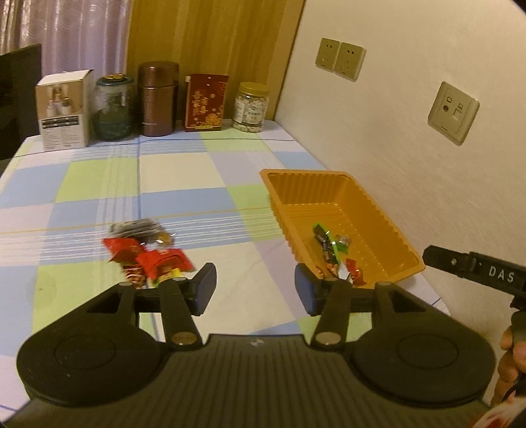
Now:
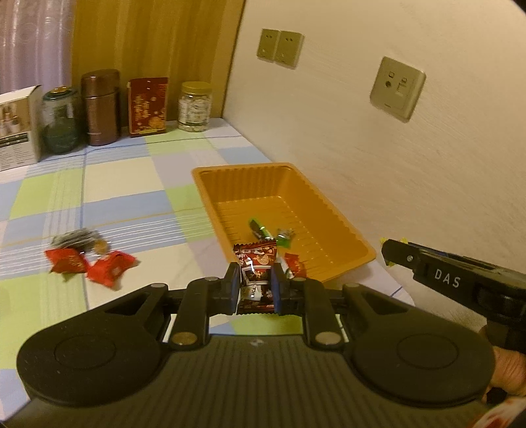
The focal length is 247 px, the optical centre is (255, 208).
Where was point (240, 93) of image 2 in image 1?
[296, 98]
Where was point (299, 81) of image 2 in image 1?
[359, 94]
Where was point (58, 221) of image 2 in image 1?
[113, 209]
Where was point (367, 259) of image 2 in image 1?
[416, 270]
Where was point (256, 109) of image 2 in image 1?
[312, 116]
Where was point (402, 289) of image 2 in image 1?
[440, 300]
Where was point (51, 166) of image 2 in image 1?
[101, 151]
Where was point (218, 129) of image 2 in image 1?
[272, 132]
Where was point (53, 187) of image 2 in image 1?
[105, 173]
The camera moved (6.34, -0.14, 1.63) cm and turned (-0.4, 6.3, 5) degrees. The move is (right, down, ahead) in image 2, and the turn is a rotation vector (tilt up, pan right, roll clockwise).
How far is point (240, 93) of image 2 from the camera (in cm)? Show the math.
In image 1: (296, 98)
Lens distortion: too large to triangulate
Estimated depth ≈ 70.3 cm
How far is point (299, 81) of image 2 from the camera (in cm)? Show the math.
In image 1: (359, 94)
Lens distortion: too large to triangulate
Estimated depth ≈ 49.8 cm
